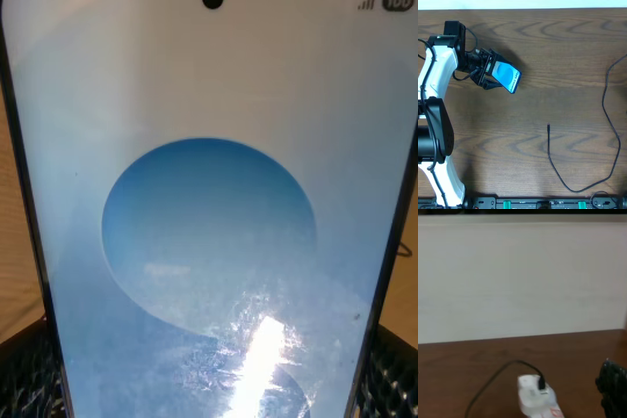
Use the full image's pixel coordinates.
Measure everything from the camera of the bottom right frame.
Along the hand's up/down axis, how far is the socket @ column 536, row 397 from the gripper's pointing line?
down by 22.8 cm
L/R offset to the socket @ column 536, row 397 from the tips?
right by 7.0 cm
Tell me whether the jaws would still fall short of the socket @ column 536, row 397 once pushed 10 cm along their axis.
yes
